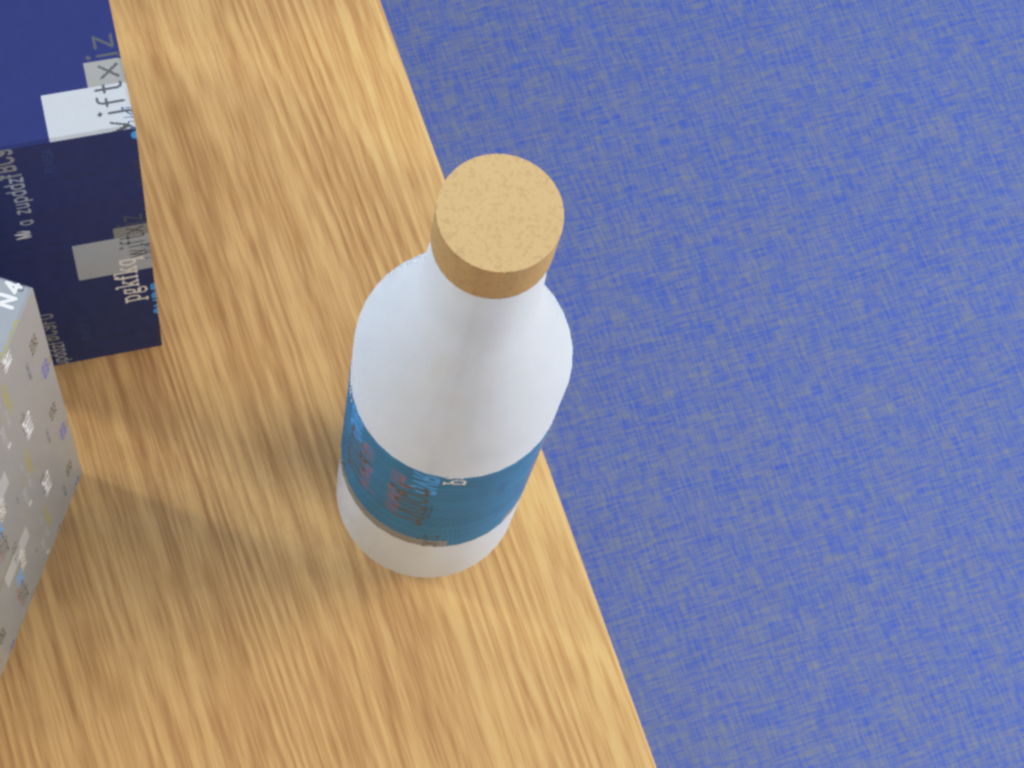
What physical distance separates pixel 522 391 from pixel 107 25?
148mm

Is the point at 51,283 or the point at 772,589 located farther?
the point at 772,589

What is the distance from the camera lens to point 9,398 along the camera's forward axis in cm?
56.0

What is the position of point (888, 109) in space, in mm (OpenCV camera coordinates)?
(284, -207, 1606)

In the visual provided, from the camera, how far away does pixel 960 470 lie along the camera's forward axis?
1.517 m

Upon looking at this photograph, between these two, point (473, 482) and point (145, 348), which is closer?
point (473, 482)

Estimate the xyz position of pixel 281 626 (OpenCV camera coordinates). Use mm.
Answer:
(-75, 79, 691)

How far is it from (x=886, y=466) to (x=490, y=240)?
105.8cm

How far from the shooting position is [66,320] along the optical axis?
2.216ft

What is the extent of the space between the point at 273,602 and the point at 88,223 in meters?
0.150

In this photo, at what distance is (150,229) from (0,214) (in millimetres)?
142

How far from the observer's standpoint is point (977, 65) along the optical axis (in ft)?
5.338

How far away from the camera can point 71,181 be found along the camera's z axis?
582 millimetres

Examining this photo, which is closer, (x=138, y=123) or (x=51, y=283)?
(x=51, y=283)

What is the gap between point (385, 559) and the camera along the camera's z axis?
2.272 feet

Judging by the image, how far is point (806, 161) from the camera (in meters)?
1.584

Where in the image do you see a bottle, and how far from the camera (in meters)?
(456,375), 0.547 meters

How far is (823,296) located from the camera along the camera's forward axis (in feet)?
5.082
